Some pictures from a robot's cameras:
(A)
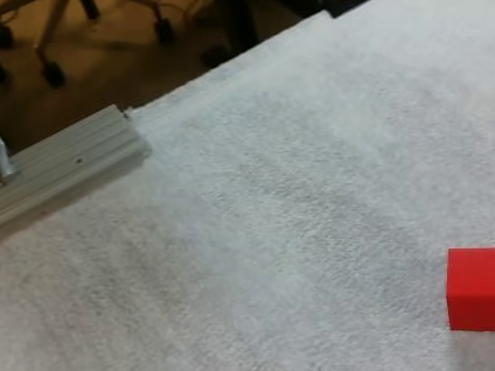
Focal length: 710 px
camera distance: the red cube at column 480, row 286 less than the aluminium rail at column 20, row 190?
yes
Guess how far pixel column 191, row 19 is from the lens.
approximately 2.25 metres
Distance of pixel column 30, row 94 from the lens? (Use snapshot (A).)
approximately 2.18 metres
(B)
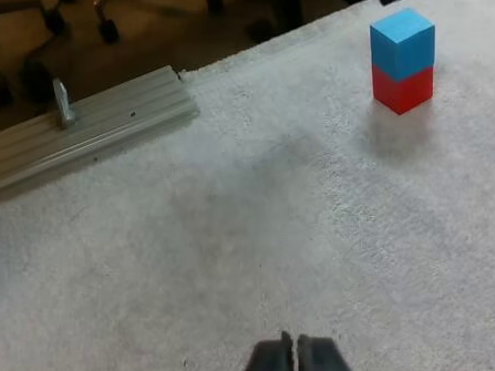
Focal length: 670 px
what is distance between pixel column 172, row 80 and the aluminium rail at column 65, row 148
approximately 0.13 metres
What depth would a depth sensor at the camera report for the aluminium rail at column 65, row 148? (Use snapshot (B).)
approximately 0.64 metres
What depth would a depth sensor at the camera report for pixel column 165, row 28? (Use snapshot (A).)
approximately 2.22 metres
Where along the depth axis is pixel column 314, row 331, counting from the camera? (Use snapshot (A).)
approximately 0.47 metres
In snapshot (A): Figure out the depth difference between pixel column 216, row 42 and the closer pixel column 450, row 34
approximately 1.47 metres
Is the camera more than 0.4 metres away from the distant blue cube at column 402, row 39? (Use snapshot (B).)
yes
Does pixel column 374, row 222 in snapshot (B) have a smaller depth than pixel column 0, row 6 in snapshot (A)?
yes
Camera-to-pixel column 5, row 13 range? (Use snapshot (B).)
approximately 2.28 metres
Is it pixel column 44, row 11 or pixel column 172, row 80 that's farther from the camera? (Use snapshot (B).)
pixel column 44, row 11
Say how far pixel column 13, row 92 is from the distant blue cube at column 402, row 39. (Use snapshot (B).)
approximately 1.73 metres
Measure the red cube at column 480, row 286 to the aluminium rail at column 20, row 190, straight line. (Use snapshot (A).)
approximately 0.41 metres
